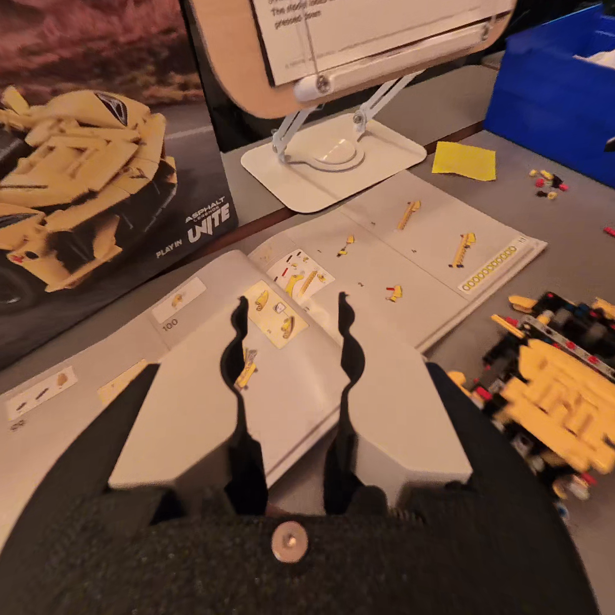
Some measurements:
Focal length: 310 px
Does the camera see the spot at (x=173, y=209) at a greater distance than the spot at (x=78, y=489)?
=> yes
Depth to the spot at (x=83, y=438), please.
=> 6.7 cm
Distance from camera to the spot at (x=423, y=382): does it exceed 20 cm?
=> no
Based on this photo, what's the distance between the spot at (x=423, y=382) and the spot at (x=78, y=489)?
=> 8.3 cm
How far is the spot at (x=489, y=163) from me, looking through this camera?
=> 43.5 cm
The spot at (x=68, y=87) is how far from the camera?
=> 20.2 cm
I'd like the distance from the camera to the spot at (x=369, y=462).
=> 6.8 cm
